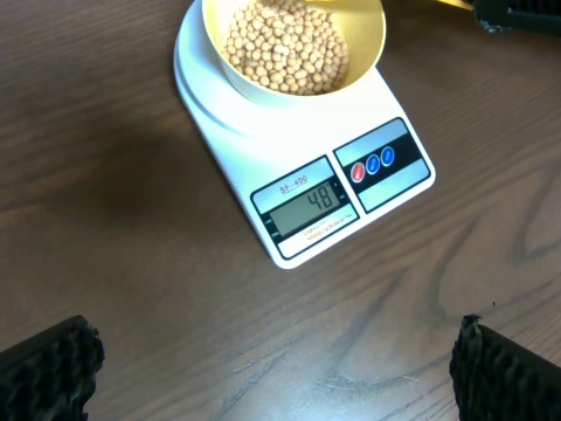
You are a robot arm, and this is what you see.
Point [327, 364] is how far from the camera? Answer: Around 10.9 inches
Does point [136, 218] sit beyond the 7 inches mark from the camera? (yes/no) Answer: Yes
Tell me the distance from the viewpoint to point [239, 124]. Answer: Around 10.7 inches
How far apart are point [327, 364] and point [239, 124] in real space, point to point? Answer: Around 7.3 inches
Is distance camera to point [510, 310] smaller than 7 inches? (yes/no) Answer: No
I want to know how far point [357, 235] is from the camera. Answer: Around 11.9 inches
Work out how far point [200, 56] is from the camera's viewpoint. Answer: Around 10.7 inches
